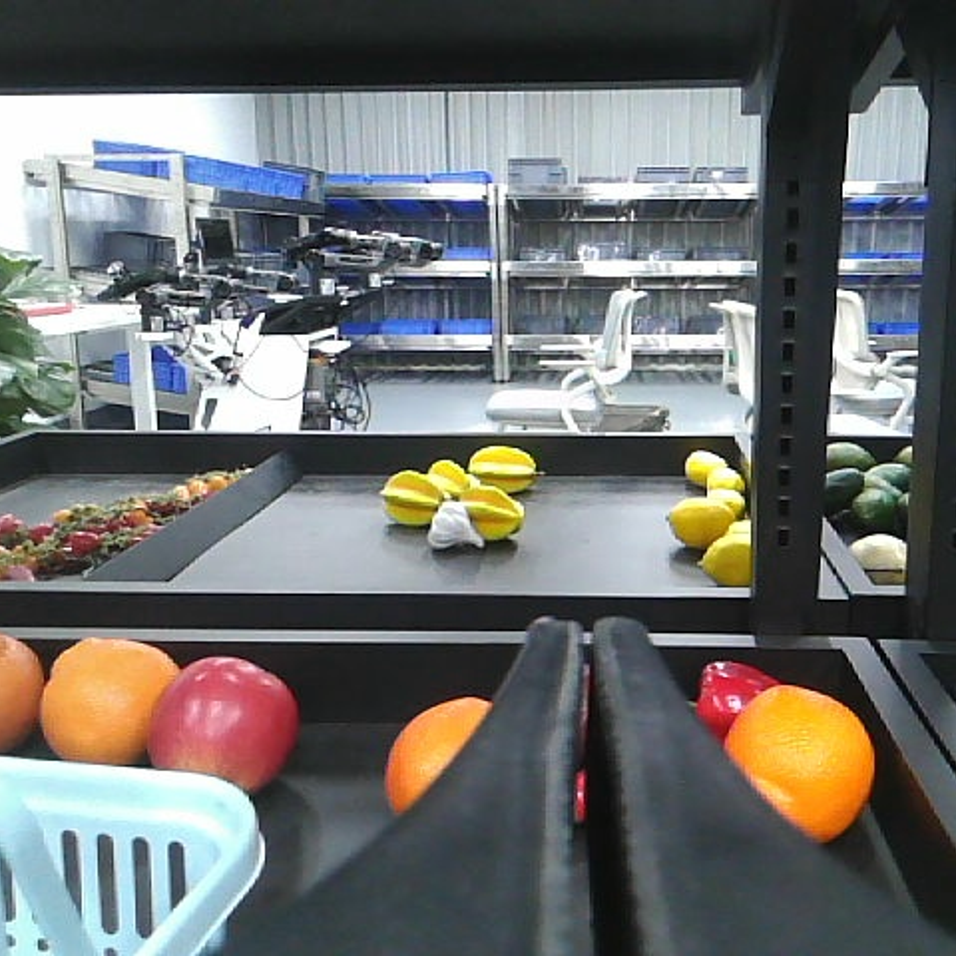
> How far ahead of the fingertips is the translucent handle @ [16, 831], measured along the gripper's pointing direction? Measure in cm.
19.6 centimeters.
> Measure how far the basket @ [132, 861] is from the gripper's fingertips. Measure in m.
0.389 meters.
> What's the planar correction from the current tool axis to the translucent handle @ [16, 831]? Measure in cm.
21.4 centimeters left / 19.7 centimeters down.
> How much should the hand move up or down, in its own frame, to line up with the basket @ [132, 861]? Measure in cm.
24.5 centimeters down.
